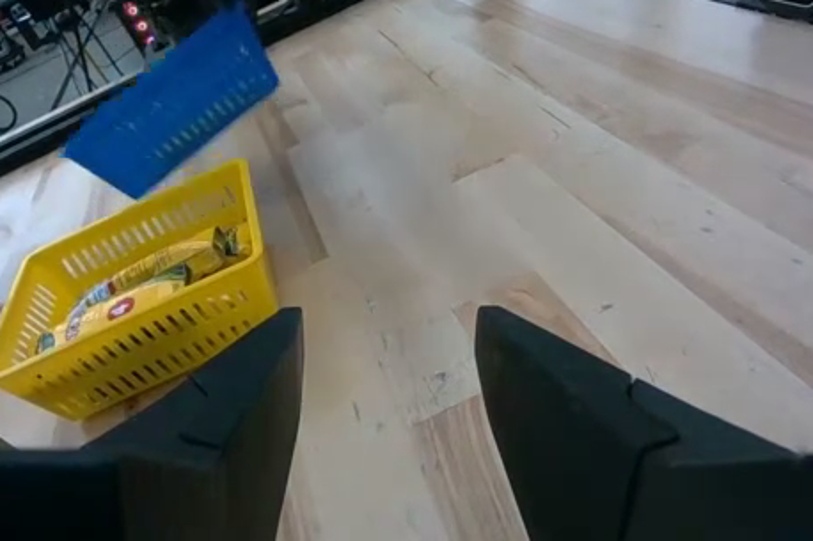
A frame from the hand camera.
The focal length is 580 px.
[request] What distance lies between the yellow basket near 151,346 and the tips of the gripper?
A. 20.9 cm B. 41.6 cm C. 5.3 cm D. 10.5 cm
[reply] A
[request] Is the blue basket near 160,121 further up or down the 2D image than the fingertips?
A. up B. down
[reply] A
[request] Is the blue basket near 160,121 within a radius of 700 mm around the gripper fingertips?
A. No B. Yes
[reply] B
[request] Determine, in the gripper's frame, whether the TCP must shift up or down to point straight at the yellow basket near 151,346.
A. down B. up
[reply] A
